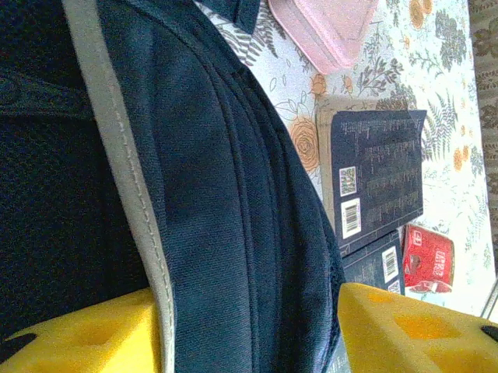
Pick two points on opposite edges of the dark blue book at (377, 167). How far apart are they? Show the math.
Physical size ≈ 12.8 cm
Endpoints: (376, 238), (378, 111)
Size in the image = √((378 − 376)² + (238 − 111)²) = 127 px
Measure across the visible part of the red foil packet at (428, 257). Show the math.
Physical size ≈ 8.0 cm
Endpoints: (428, 230), (428, 291)
Size in the image = 291 − 230 = 61 px
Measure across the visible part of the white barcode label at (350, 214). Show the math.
Physical size ≈ 3.3 cm
Endpoints: (350, 200), (352, 235)
Size in the image = √((352 − 350)² + (235 − 200)²) = 35 px
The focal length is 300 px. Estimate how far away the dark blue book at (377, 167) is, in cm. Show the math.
Depth = focal length × physical size / size in the image = 300 × 12.8 / 127 = 30.2 cm
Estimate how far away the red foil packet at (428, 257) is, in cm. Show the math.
Depth = focal length × physical size / size in the image = 300 × 8.0 / 61 = 39.3 cm
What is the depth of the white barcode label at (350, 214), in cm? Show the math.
Depth = focal length × physical size / size in the image = 300 × 3.3 / 35 = 28.3 cm
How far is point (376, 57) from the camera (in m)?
0.323
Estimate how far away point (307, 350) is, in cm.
14.2
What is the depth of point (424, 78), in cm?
40.1
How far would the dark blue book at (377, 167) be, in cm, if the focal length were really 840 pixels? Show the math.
Depth = focal length × physical size / size in the image = 840 × 12.8 / 127 = 84.7 cm
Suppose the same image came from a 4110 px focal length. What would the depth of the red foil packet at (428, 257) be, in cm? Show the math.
Depth = focal length × physical size / size in the image = 4110 × 8.0 / 61 = 539.0 cm
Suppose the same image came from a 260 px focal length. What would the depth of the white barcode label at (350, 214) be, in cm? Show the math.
Depth = focal length × physical size / size in the image = 260 × 3.3 / 35 = 24.5 cm
